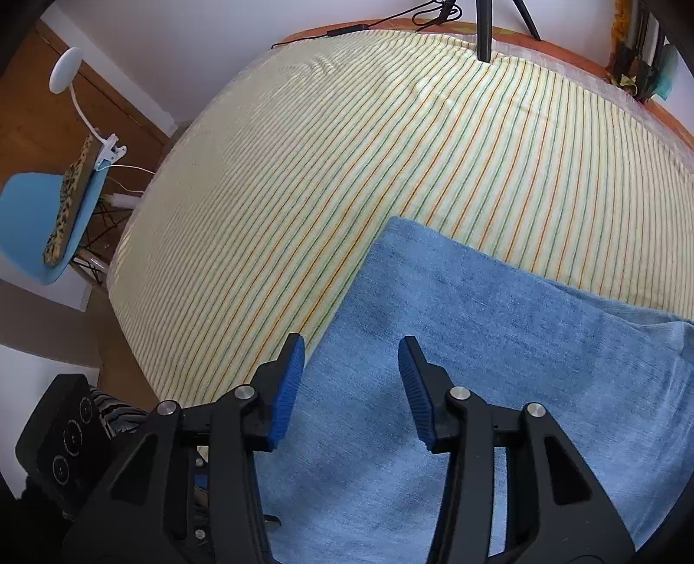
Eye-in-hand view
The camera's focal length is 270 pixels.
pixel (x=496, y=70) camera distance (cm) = 19.2
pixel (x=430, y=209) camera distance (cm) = 17.2
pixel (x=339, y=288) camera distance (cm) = 18.0
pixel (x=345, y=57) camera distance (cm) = 26.8
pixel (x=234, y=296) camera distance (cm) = 20.7
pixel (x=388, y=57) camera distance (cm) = 24.3
